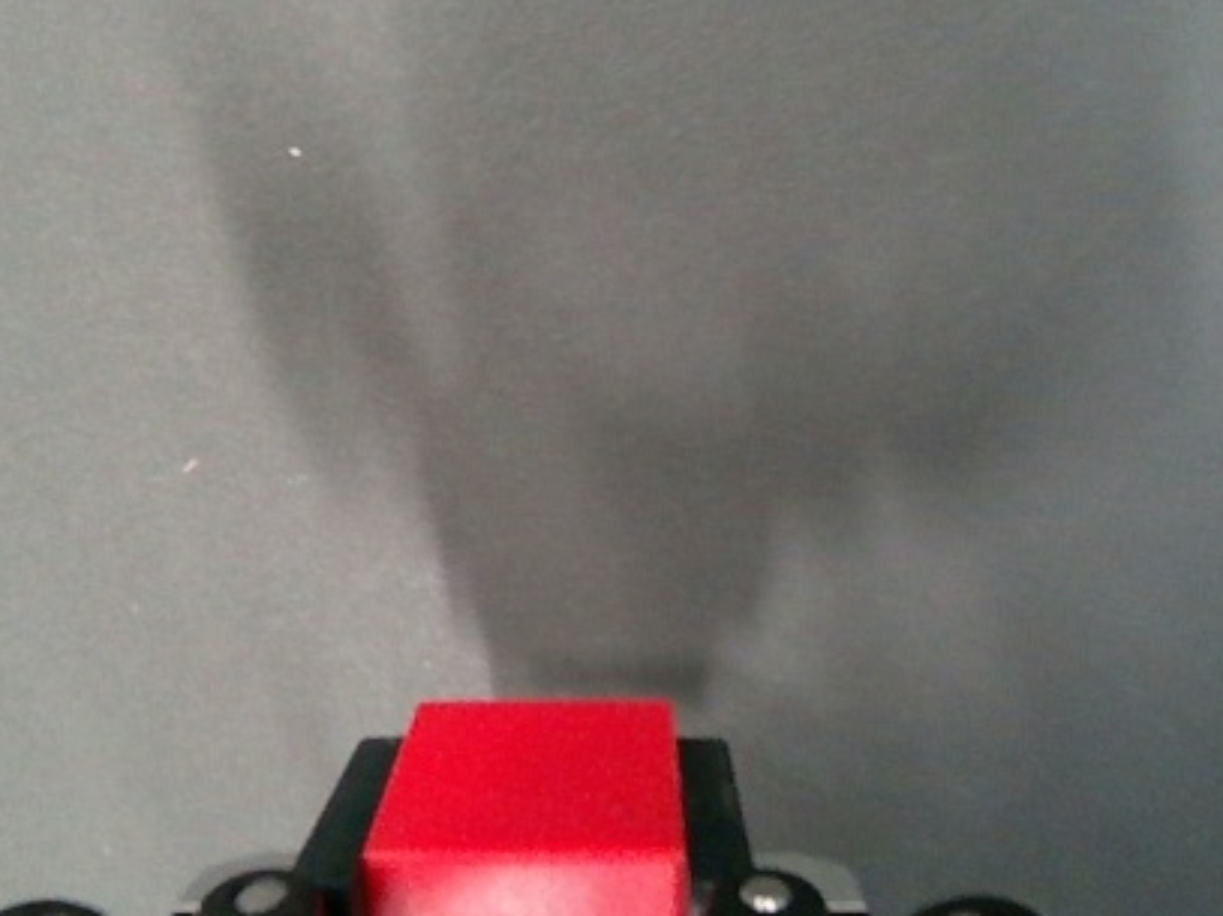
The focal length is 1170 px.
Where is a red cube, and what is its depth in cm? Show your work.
Location: (530, 881)
Opposite edges: (365, 909), (686, 909)
Size in pixels = 686 − 365 = 321 px
True size ≈ 3.5 cm
Distance from the camera = focal length × true size / size in pixels = 1170 × 3.5 / 321 = 12.8 cm
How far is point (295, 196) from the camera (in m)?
0.173
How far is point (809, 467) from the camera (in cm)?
18.0
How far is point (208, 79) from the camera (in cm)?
17.0
